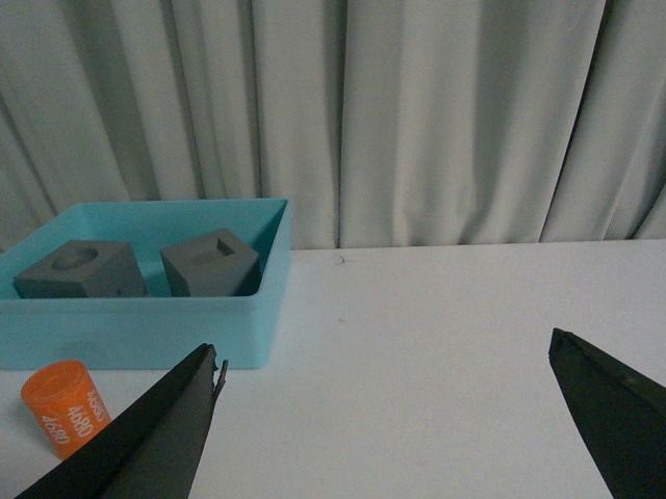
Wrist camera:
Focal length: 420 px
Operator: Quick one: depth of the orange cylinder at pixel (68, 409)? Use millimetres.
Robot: 332 mm
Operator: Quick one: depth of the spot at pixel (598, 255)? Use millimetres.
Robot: 636 mm
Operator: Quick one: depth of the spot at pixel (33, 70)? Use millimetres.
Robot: 510 mm
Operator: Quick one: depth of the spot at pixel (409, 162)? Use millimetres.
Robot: 596 mm
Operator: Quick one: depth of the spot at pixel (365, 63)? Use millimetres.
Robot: 503 mm
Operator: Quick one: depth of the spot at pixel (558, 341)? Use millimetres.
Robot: 100 mm
